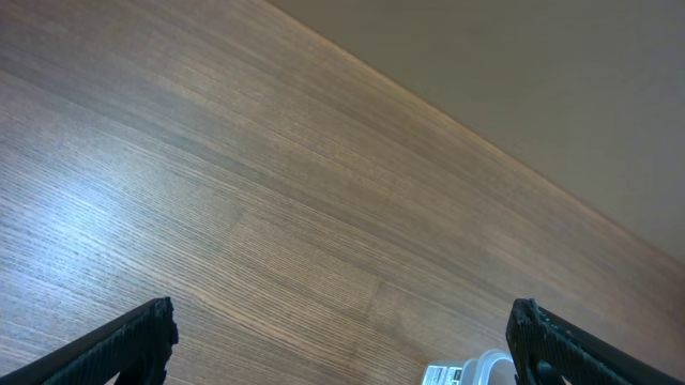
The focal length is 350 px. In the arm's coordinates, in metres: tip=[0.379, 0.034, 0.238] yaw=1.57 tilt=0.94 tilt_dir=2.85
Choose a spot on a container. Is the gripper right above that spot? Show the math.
Container: at (486, 370)
Going straight down, the gripper lands at: (238, 339)
Offset right in the picture ≈ 0.185 m
Offset up in the picture ≈ -0.023 m
Picture right, in the arm's axes = (cos(yaw), sin(yaw)) = (cos(1.57), sin(1.57)) = (0.001, 1.000)
Picture up, in the arm's axes = (-sin(yaw), cos(yaw)) = (-1.000, 0.001)
Move = offset right × picture right + offset up × picture up = 0.185 × (0.001, 1.000) + (-0.023) × (-1.000, 0.001) = (0.023, 0.185) m
Goal = tip + move = (0.379, 0.034) + (0.023, 0.185) = (0.402, 0.219) m
Distance to move = √(0.023² + 0.185²) = 0.186 m
Lined up (within 0.02 m)? 0.186 ≥ 0.02, so no
